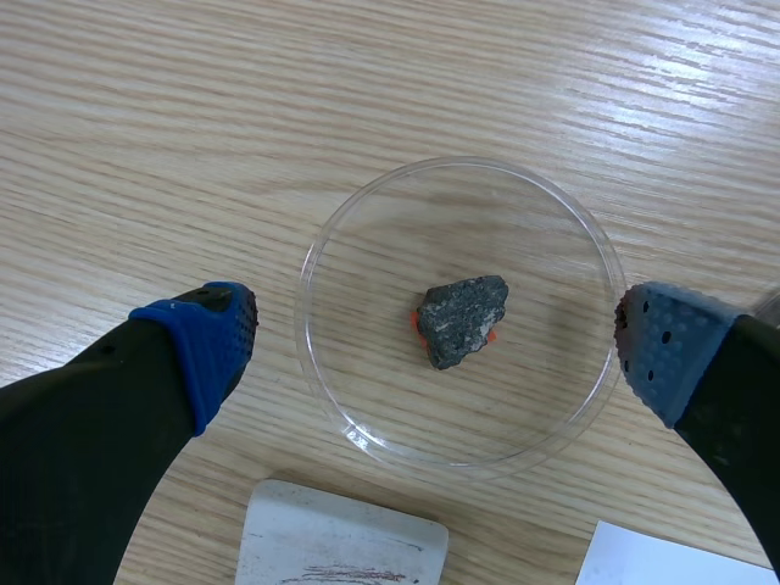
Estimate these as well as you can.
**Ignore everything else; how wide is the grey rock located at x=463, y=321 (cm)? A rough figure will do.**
I'd say 3 centimetres.

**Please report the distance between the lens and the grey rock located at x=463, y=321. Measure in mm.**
Estimated at 131 millimetres.

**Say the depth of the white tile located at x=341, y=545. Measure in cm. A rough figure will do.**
Approximately 15 centimetres.

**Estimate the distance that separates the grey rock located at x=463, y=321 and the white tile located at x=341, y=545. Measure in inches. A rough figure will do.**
Best guess: 3 inches.

